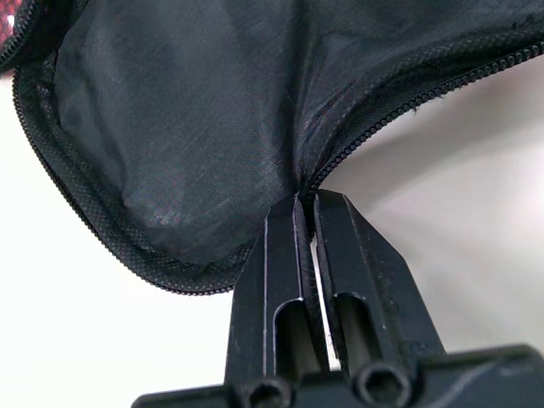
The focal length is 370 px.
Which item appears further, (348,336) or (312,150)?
(312,150)

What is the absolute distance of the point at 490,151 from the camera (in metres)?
0.10

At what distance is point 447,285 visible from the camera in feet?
0.36

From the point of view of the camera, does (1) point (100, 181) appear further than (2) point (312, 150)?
Yes

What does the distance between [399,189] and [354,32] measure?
0.05 m

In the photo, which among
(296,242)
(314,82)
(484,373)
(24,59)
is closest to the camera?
(484,373)

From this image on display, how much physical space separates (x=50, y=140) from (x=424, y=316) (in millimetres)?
156

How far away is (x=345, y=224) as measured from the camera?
0.246 feet

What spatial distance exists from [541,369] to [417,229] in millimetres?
69

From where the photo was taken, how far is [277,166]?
0.357ft

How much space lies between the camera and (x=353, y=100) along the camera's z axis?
0.09 m

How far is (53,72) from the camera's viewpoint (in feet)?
0.55

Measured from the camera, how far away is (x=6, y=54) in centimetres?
16.2

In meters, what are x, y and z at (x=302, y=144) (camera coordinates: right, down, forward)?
(0.008, -0.016, 0.100)

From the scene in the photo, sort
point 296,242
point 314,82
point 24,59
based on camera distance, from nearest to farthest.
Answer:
point 296,242, point 314,82, point 24,59

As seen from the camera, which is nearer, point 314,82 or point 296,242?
point 296,242

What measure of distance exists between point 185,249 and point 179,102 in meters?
0.05

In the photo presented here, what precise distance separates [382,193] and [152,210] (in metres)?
0.08

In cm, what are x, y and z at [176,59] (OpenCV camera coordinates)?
(-3.4, -5.1, 12.9)

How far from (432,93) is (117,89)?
11.2 centimetres

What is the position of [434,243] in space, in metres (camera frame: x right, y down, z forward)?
(0.048, 0.012, 0.111)

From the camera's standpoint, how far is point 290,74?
11.0cm

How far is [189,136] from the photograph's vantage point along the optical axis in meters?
0.12
